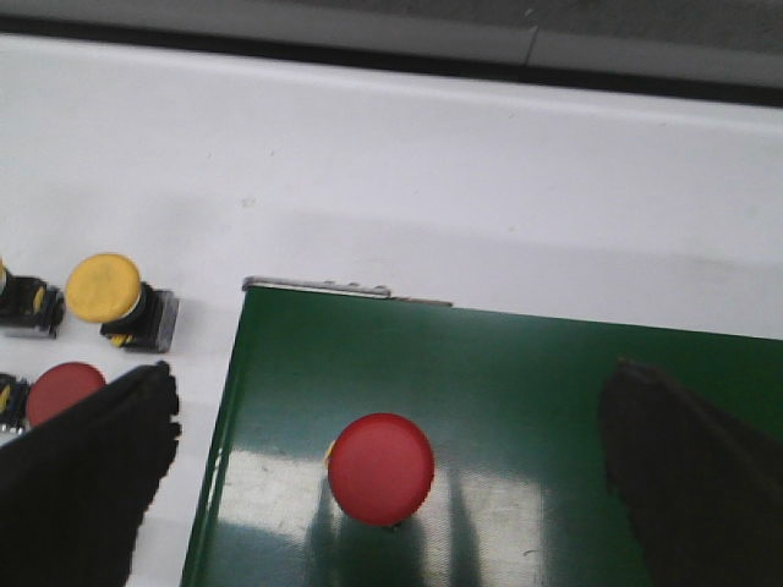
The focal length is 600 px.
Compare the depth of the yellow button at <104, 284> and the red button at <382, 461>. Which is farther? the yellow button
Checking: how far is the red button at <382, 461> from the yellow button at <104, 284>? around 7.1 inches
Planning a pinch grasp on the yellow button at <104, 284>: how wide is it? around 1.4 inches
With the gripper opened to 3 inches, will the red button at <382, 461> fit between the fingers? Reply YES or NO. YES
